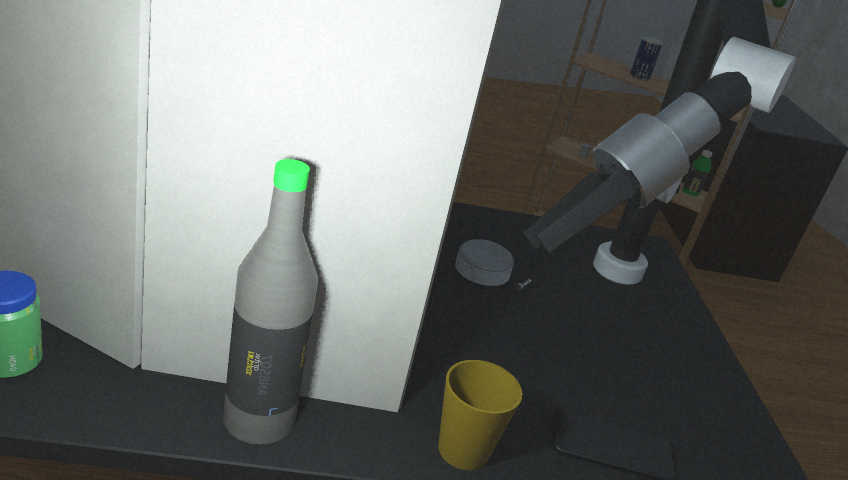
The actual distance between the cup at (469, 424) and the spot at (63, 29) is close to 535 mm.
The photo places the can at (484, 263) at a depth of 1132 mm.
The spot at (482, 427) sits 781 mm from the camera.
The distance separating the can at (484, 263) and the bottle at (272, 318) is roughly 476 mm.
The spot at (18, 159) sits 796 mm from the camera.
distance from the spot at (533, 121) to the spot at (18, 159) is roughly 3140 mm
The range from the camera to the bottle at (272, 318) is 715 mm.
